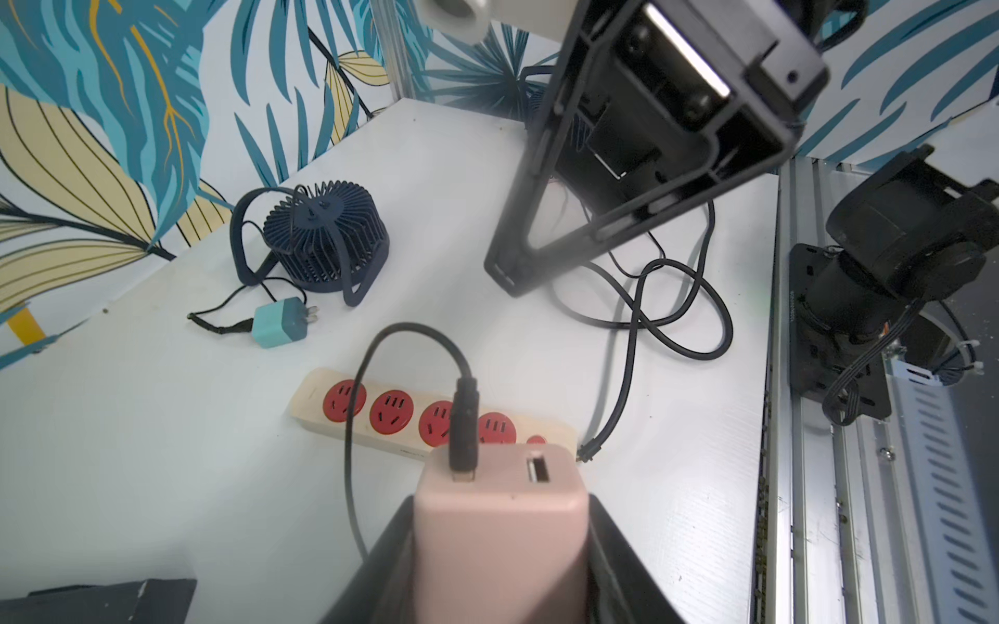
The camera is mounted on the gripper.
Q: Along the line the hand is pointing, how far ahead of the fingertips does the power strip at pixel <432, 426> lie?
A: 154 mm
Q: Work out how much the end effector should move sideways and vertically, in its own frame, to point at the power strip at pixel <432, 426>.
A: 55 mm to the left, then 122 mm down
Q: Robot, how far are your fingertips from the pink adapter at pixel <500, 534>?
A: 23 mm
